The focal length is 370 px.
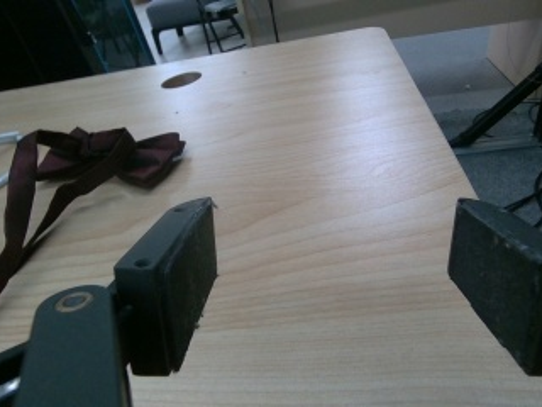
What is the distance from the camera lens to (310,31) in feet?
4.720

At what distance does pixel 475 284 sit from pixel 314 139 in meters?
0.196

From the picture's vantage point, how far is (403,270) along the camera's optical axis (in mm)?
164

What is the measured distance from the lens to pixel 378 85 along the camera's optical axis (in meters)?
0.319

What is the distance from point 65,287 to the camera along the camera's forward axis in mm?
208

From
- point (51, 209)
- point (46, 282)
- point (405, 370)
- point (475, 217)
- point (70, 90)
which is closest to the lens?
point (475, 217)

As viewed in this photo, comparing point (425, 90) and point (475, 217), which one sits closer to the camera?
point (475, 217)

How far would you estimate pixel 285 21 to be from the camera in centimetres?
142.5

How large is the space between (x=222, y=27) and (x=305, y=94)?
3.088m

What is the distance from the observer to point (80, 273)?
213mm

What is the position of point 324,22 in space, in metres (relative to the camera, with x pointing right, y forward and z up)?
(0.209, 1.413, 0.702)

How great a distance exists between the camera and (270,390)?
0.138 metres

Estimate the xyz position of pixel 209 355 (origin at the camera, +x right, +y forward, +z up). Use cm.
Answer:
(-2.5, 15.6, -6.3)

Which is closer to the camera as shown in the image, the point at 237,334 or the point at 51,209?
the point at 237,334

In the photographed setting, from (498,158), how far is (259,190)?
127.8cm

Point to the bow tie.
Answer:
(116, 155)

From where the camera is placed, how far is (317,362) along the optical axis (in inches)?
5.60

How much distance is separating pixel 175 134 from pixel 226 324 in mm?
172
